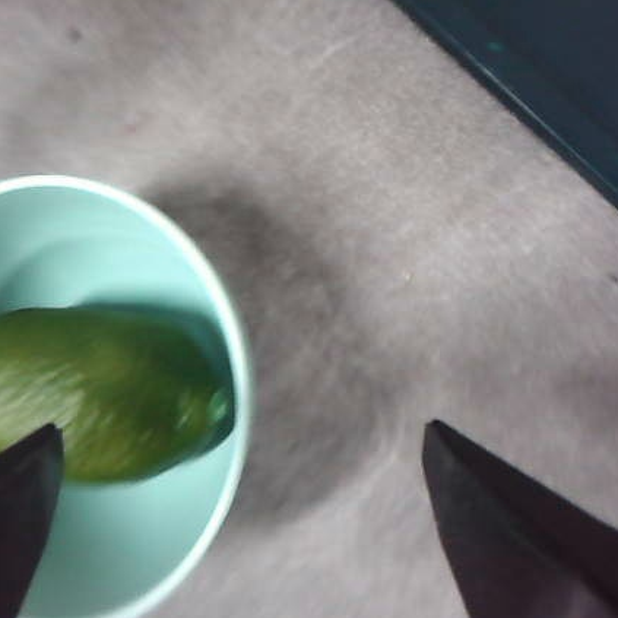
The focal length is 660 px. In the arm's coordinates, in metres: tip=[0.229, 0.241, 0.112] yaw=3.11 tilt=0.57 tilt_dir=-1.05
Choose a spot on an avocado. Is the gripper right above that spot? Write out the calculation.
Avocado: at (76, 393)
Going straight down, the gripper lands at: (330, 408)
Offset right in the picture ≈ -0.060 m
Offset up in the picture ≈ 0.005 m
Picture right, in the arm's axes = (cos(yaw), sin(yaw)) = (cos(3.11), sin(3.11)) = (-1.000, 0.032)
Picture up, in the arm's axes = (-sin(yaw), cos(yaw)) = (-0.032, -1.000)
Move = offset right × picture right + offset up × picture up = -0.060 × (-1.000, 0.032) + 0.005 × (-0.032, -1.000) = (0.060, -0.007) m
Target = tip + move = (0.229, 0.241) + (0.060, -0.007) = (0.289, 0.234) m
Length of the move = √(0.060² + (-0.007)²) = 0.060 m
Lined up (within 0.02 m)? 0.060 ≥ 0.02, so no
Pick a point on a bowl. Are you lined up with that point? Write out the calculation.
Bowl: at (53, 237)
Going straight down, the gripper lands at: (330, 408)
Offset right in the picture ≈ -0.085 m
Offset up in the picture ≈ 0.052 m
Picture right, in the arm's axes = (cos(yaw), sin(yaw)) = (cos(3.11), sin(3.11)) = (-1.000, 0.032)
Picture up, in the arm's axes = (-sin(yaw), cos(yaw)) = (-0.032, -1.000)
Move = offset right × picture right + offset up × picture up = -0.085 × (-1.000, 0.032) + 0.052 × (-0.032, -1.000) = (0.083, -0.055) m
Target = tip + move = (0.229, 0.241) + (0.083, -0.055) = (0.312, 0.186) m
Length of the move = √(0.083² + (-0.055)²) = 0.100 m
Lined up (within 0.02 m)? 0.100 ≥ 0.02, so no
